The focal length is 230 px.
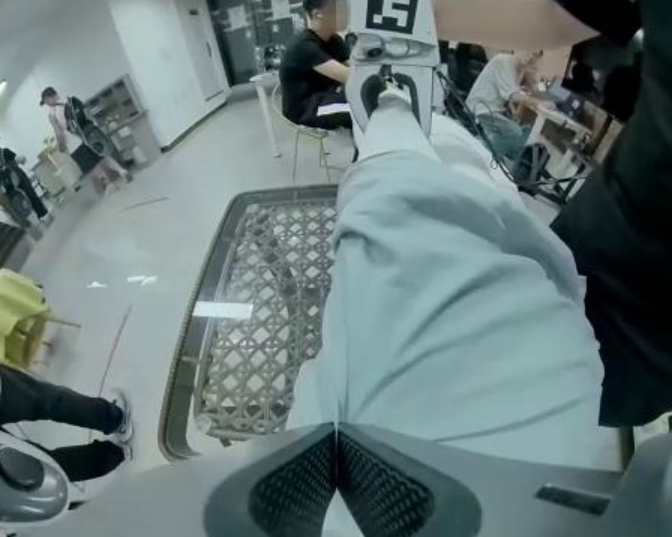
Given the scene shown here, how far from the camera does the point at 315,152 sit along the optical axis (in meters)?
2.227

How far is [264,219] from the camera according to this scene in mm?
535

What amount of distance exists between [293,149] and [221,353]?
2.430 meters

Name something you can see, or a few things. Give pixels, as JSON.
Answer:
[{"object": "blue cloth", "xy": [449, 305]}]

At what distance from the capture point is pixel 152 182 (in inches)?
90.08

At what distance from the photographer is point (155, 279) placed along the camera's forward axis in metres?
1.319

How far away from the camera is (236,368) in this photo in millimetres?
322

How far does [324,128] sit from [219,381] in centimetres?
143.8

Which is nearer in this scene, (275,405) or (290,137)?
(275,405)

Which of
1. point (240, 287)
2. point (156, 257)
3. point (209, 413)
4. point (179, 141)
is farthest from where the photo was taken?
point (179, 141)

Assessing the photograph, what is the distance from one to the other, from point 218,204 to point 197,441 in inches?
74.03

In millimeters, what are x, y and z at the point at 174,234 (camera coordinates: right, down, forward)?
(-1258, -309, 1589)

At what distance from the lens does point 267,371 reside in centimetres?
31.8

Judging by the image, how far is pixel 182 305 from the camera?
1.176 meters

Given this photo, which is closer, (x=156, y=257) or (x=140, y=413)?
(x=140, y=413)

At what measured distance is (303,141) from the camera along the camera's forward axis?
7.928 feet

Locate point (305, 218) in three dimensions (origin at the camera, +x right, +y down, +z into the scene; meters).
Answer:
(-0.071, -0.118, 0.530)

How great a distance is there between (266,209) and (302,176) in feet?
4.990
